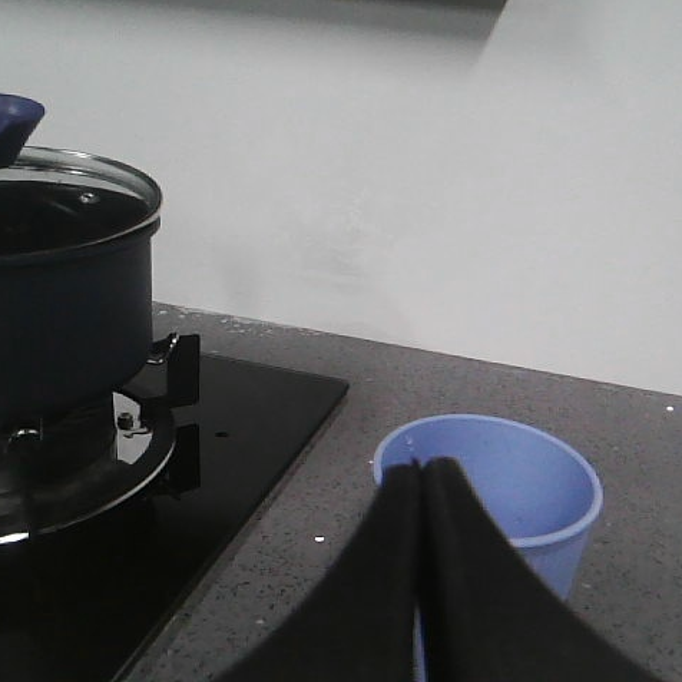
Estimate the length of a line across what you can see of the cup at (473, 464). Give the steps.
Real size: about 8.2 cm
Endpoints: (407, 424), (588, 534)
Size in pixels = sqrt((588 - 407)^2 + (534 - 424)^2) = 212 px
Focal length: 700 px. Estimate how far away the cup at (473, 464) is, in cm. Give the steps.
Depth = focal length * real size / size in pixels = 700 * 8.2 / 212 = 27.1 cm
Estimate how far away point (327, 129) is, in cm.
57.7
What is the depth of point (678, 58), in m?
0.510
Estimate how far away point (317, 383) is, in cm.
52.3
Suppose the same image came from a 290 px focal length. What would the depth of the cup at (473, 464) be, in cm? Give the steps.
Depth = focal length * real size / size in pixels = 290 * 8.2 / 212 = 11.2 cm
